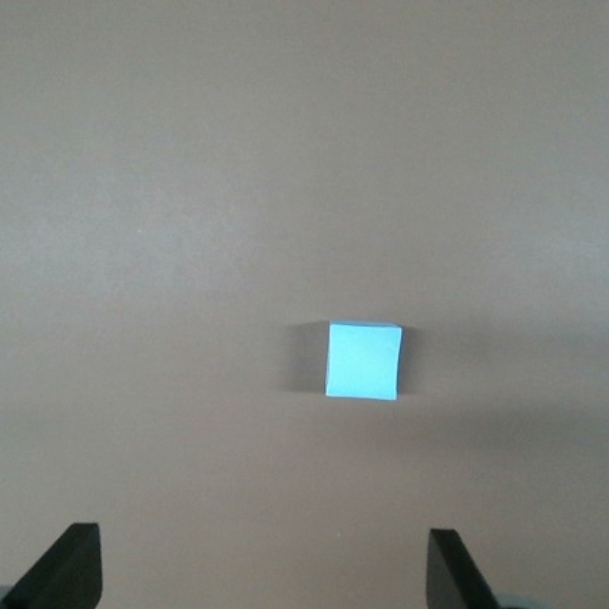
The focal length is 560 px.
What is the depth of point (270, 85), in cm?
50.0
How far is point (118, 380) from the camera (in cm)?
53.3
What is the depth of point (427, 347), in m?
0.522
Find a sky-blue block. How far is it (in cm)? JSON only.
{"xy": [363, 354], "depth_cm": 46.5}
